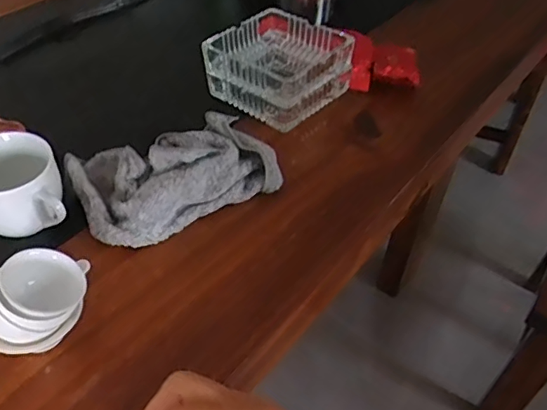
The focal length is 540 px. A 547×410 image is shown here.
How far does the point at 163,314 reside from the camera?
1.362ft

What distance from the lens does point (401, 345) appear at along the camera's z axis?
1291 millimetres

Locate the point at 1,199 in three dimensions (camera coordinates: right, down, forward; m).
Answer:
(-0.215, -0.004, 0.429)

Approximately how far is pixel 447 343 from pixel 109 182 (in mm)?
1012

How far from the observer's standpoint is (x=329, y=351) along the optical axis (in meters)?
1.135

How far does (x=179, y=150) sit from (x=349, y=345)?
0.802m

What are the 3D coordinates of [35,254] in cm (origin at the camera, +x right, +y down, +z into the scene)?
(-16.2, 3.4, 37.0)

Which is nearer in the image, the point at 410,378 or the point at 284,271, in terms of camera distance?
the point at 284,271

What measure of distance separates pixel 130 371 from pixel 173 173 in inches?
6.69

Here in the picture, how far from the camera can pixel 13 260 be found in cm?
36.5

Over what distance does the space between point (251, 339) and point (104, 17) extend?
1.896 feet

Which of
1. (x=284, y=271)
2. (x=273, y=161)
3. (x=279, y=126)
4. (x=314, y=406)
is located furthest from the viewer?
(x=314, y=406)

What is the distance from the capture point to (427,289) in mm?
1307

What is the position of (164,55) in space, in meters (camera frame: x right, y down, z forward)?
(-0.152, -0.208, 0.758)

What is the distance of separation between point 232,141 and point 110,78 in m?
0.389

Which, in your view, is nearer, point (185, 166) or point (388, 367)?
point (185, 166)

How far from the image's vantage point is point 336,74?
59.0 centimetres

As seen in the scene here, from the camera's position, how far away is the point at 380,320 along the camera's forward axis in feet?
4.213

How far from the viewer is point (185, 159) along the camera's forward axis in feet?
1.563

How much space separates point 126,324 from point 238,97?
11.03 inches

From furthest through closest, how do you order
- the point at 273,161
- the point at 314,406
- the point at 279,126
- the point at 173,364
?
the point at 314,406 → the point at 279,126 → the point at 273,161 → the point at 173,364

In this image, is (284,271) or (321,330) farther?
(321,330)

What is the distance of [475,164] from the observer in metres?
1.577
